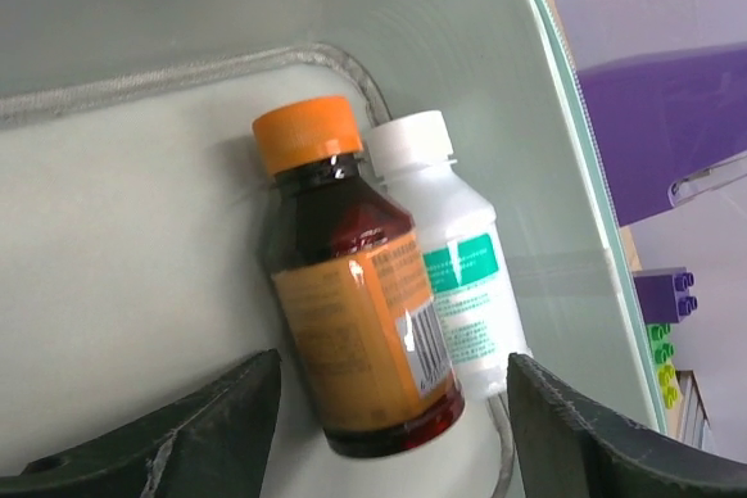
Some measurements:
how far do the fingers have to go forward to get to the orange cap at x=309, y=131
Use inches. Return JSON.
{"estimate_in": 1.4}
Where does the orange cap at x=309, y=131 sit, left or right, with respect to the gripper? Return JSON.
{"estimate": "left"}
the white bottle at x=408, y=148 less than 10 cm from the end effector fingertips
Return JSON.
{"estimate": true}
